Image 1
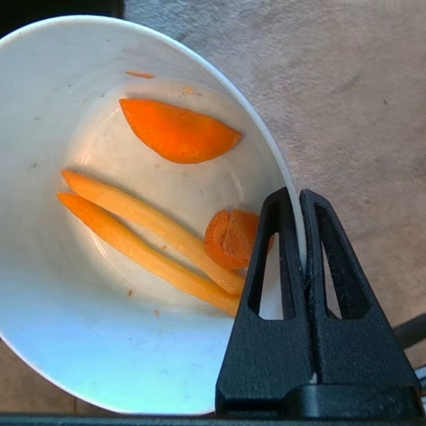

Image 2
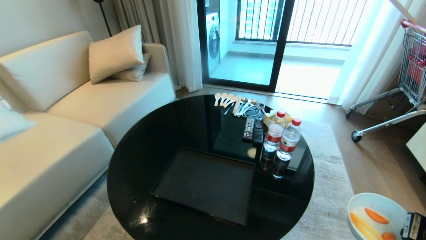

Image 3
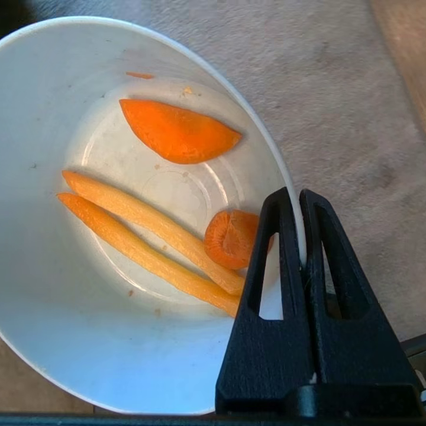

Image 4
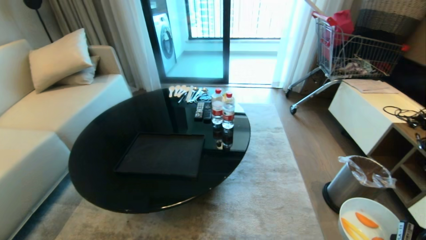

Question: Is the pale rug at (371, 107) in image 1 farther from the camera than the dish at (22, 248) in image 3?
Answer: yes

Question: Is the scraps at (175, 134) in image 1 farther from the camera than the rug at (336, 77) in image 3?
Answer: no

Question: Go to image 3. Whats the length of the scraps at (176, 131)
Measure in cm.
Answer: 3.9 cm

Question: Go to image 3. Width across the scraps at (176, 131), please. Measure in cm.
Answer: 2.0 cm

